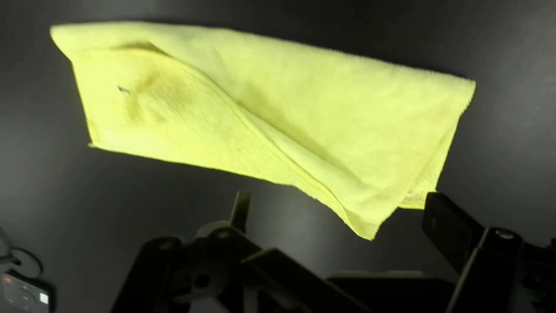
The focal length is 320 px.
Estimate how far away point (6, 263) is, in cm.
50.3
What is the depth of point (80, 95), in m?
0.34
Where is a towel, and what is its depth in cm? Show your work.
Location: (313, 113)
Opposite edges: (77, 88), (444, 164)
Apparent span = sqrt((444 - 77)^2 + (164 - 88)^2) = 375 px
Real span ≈ 36.3 cm
Depth = focal length * real span / apparent span = 320 * 36.3 / 375 = 31.0 cm
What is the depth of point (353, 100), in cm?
27.4
